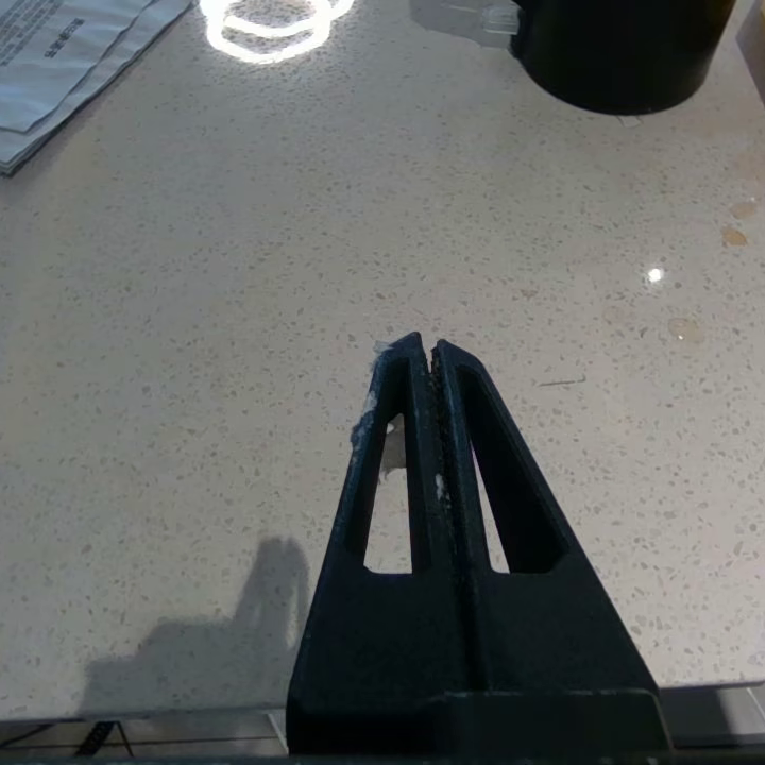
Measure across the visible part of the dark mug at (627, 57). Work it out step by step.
Actual size ≈ 12.5 cm
Opposite edges: (516, 57), (711, 57)
Size in pixels = 711 - 516 = 195 px
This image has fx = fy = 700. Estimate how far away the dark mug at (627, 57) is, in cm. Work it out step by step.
Depth = focal length × actual size / size in pixels = 700 × 12.5 / 195 = 44.9 cm
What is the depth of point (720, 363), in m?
0.372
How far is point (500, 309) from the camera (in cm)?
39.0
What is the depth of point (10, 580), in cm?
31.8
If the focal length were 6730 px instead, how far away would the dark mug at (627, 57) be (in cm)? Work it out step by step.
Depth = focal length × actual size / size in pixels = 6730 × 12.5 / 195 = 431.4 cm
